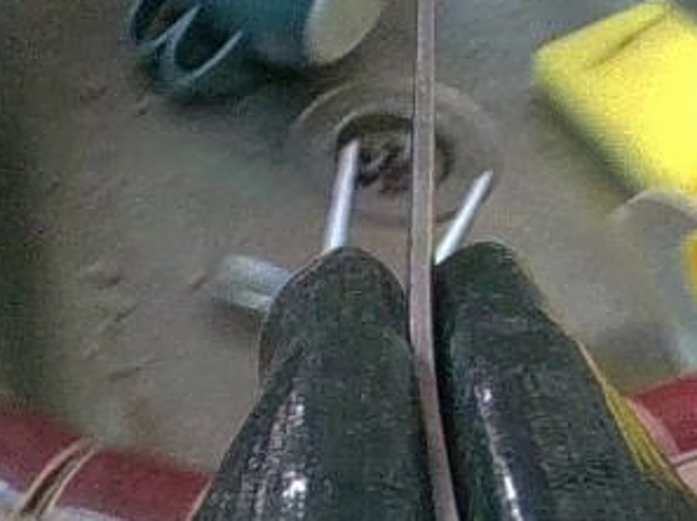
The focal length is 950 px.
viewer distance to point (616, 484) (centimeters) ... 6
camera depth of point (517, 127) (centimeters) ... 39
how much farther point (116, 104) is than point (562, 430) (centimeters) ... 32
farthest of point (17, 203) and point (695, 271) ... point (17, 203)
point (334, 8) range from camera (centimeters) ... 36
